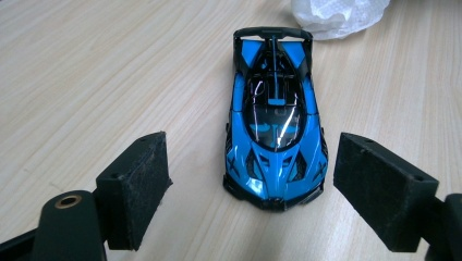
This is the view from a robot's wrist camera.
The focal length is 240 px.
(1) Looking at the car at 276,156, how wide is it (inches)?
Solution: Roughly 2.5 inches.
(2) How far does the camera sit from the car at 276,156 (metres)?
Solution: Roughly 0.153 metres.
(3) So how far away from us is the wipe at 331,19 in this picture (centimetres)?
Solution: Roughly 23.1 centimetres.
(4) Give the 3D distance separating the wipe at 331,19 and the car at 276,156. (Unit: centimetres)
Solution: Roughly 16.4 centimetres.
